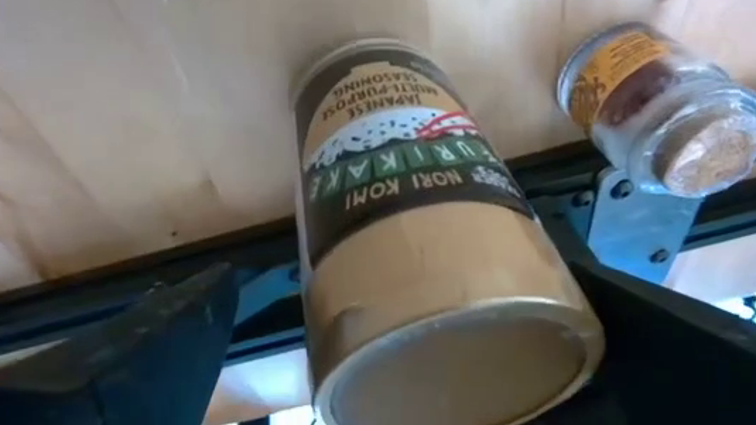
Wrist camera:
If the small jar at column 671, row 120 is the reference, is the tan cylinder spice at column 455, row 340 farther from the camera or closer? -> closer
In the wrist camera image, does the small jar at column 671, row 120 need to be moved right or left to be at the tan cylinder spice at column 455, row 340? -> left
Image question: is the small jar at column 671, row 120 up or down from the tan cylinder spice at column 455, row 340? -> up
